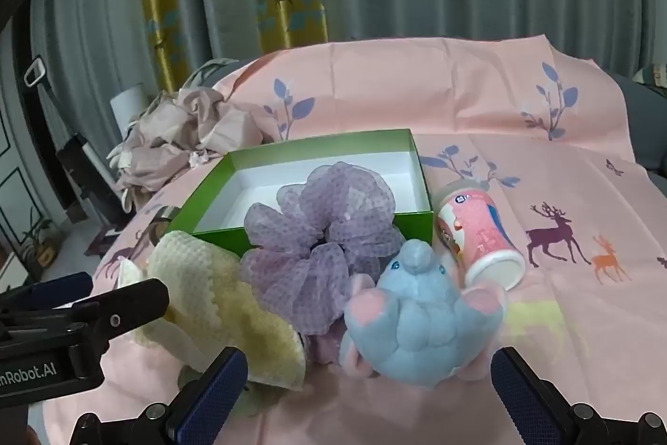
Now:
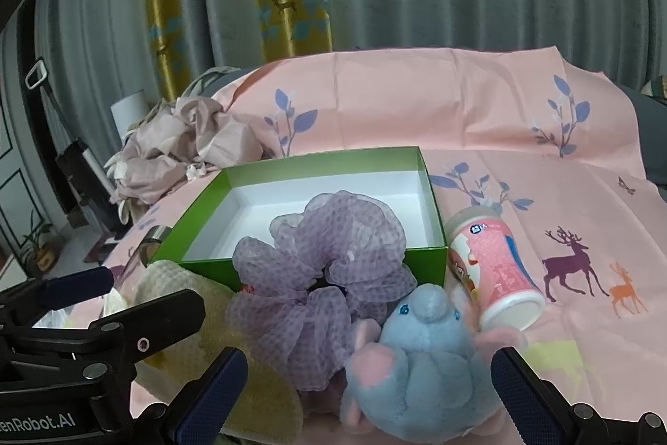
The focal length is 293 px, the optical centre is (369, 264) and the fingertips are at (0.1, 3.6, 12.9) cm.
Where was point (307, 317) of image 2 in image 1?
[310, 270]
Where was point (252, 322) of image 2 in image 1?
[261, 275]
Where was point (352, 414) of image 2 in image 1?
[350, 357]
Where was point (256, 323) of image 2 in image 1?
[265, 275]
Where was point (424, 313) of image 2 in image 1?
[411, 262]
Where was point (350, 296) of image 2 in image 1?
[348, 252]
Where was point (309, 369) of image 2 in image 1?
[312, 314]
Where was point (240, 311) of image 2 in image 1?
[250, 266]
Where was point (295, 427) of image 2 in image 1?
[300, 370]
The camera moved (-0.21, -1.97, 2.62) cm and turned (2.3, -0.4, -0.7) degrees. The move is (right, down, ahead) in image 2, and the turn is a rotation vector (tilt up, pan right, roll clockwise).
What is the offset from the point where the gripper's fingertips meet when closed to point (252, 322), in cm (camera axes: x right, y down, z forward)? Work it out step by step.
In image 1: (261, 275)
Lens distortion: too large to triangulate
Estimated depth ~ 15.3 cm
Right of the camera ~ -6.6 cm
Down from the camera ~ 3.3 cm
Offset = (right, down, depth) - fingertips = (-6.6, 3.3, 15.3) - (0.1, 3.6, 12.9) = (-6.7, -0.3, 2.4) cm
Would the fingertips close on that exact spot? no
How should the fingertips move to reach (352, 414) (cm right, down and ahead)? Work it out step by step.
In image 1: (350, 357)
Lens distortion: too large to triangulate
Estimated depth ~ 14.9 cm
Right of the camera ~ -1.0 cm
Down from the camera ~ 8.4 cm
Offset = (right, down, depth) - fingertips = (-1.0, 8.4, 14.9) - (0.1, 3.6, 12.9) = (-1.1, 4.8, 2.0) cm
Would the fingertips close on that exact spot? no
